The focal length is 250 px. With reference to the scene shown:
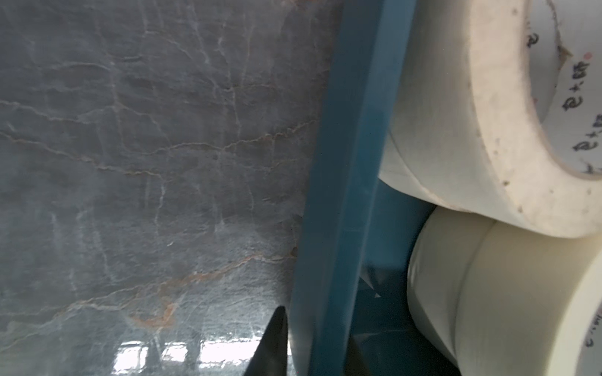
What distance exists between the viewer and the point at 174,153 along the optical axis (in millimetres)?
112

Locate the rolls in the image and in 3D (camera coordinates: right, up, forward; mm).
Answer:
(482, 120), at (46, 16, 62)

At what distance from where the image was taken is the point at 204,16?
0.107 m

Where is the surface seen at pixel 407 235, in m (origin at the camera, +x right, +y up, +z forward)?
(0.064, -0.026, 0.149)

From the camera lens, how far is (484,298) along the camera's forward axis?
0.103 metres

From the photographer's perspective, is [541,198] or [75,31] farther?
[75,31]

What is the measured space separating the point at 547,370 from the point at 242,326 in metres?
0.125

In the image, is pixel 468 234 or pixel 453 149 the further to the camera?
pixel 468 234

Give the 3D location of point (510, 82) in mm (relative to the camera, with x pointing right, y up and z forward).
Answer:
(53, 25, 61)

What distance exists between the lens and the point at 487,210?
8.2 cm

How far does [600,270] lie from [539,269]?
0.62 inches

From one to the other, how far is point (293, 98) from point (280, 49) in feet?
0.073

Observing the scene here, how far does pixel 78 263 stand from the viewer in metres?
0.107

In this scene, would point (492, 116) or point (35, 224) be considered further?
point (35, 224)

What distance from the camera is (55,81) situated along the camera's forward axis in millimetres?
95

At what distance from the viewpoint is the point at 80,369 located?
0.114 m

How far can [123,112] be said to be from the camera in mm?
103

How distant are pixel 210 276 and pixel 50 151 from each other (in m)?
0.080
